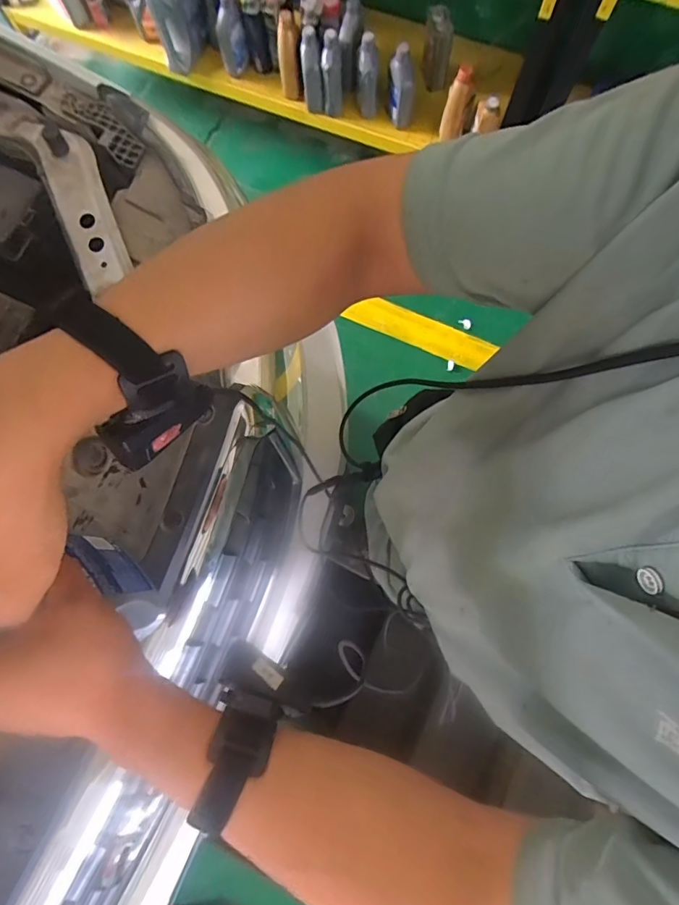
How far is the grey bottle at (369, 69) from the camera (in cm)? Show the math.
Edges: (369, 30), (366, 118)
Real span ≈ 29.1 cm
Apparent span = √((369 − 366)² + (118 − 30)²) = 88 px
Focal length ≈ 450 px
Depth = focal length × real span / apparent span = 450 × 29.1 / 88 = 148.8 cm
